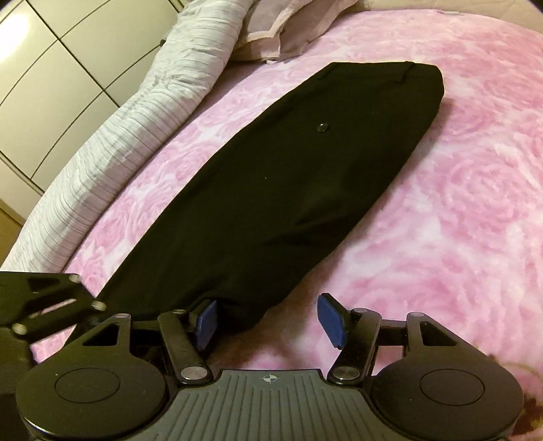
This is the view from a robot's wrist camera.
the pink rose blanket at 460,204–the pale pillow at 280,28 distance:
54.3 cm
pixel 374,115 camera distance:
21.5 cm
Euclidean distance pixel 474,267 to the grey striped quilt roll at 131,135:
60.8 cm
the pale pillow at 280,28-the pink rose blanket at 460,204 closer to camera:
the pink rose blanket
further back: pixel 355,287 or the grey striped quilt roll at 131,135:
the grey striped quilt roll at 131,135
